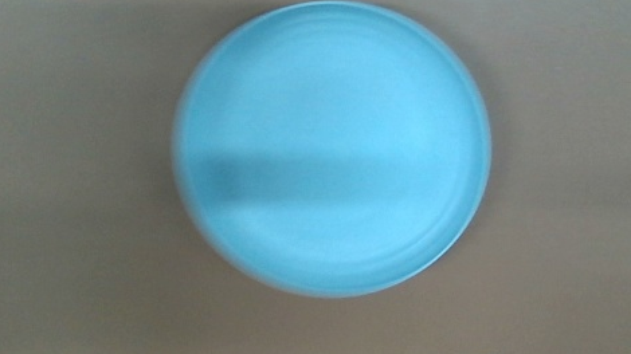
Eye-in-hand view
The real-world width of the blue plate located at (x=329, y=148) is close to 21.6 centimeters.
